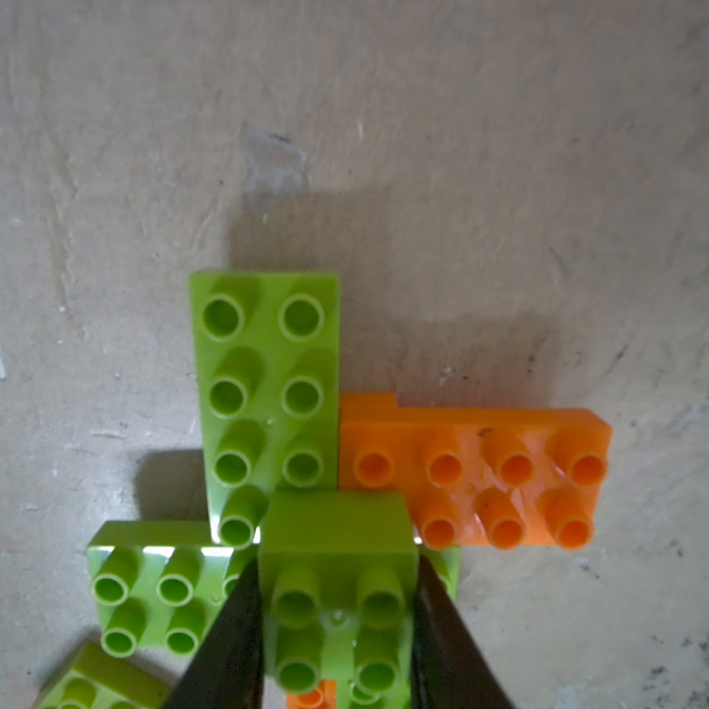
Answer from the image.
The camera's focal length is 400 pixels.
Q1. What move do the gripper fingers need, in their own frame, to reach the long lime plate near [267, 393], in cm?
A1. Left 1.5 centimeters, up 4.1 centimeters and forward 1.2 centimeters

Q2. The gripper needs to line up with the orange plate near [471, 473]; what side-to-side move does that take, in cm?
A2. Right 3.3 centimeters

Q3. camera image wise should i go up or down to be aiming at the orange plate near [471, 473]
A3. Up

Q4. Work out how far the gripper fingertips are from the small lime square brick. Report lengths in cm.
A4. About 1.7 centimeters

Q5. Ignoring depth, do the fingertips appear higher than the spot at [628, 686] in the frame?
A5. Yes

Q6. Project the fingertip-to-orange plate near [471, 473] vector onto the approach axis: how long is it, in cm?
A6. About 1.1 centimeters

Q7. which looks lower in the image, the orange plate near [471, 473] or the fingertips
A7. The fingertips

